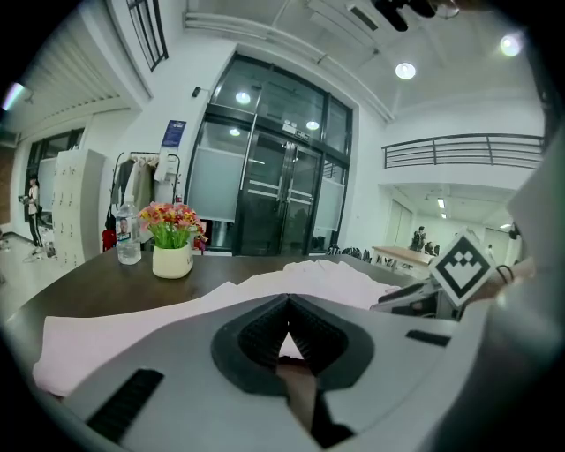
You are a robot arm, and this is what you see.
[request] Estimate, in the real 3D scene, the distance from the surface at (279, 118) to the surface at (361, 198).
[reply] 2.73 meters.
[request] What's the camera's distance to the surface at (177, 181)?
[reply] 1.43 meters.
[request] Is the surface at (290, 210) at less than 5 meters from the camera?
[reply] Yes.
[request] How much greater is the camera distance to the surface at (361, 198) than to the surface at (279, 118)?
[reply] 0.84 meters.
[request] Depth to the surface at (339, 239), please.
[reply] 3.33 meters.
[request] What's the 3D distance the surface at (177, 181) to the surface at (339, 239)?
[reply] 3.53 meters.
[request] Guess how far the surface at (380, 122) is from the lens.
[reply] 3.13 meters.
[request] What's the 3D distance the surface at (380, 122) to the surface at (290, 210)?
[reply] 4.33 meters.
